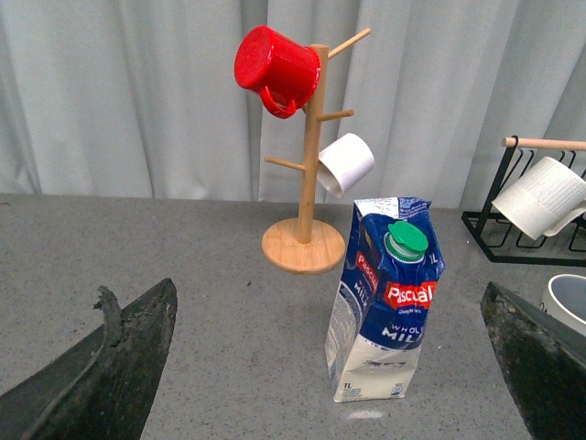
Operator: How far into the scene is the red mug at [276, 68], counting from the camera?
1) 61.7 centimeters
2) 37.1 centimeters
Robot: 2) 37.1 centimeters
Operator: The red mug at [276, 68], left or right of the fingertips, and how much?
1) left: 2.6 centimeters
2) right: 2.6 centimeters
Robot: 1) left: 2.6 centimeters
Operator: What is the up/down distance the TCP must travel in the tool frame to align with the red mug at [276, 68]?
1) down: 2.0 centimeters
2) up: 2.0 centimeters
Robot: 2) up: 2.0 centimeters
